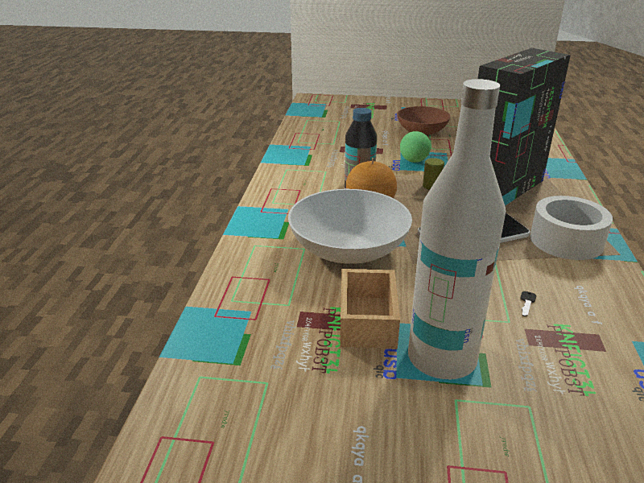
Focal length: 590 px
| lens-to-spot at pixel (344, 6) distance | 134.3 centimeters. |
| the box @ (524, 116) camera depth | 87.6 centimeters. |
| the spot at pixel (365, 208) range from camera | 88.3 centimeters. |
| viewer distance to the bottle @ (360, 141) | 93.9 centimeters. |
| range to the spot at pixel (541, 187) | 100.5 centimeters. |
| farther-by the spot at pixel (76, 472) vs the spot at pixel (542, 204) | 47.1 centimeters. |
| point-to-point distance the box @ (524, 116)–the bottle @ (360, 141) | 25.1 centimeters. |
